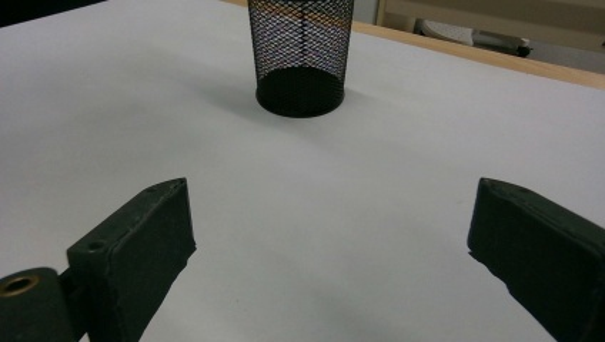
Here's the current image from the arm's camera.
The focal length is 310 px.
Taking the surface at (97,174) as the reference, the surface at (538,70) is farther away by 151 millimeters.
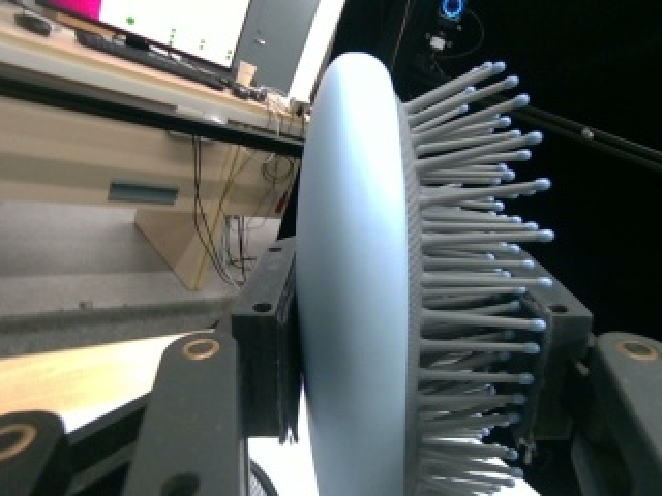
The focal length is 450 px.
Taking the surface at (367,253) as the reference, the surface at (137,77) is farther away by 1146 millimeters.
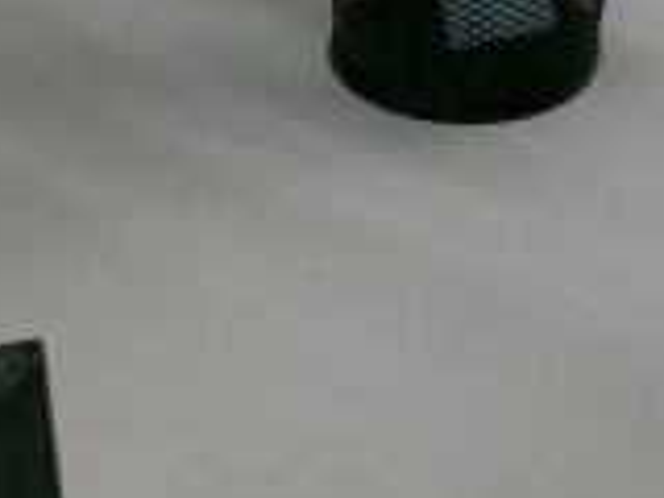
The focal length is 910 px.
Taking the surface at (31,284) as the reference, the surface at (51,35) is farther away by 91 millimeters.
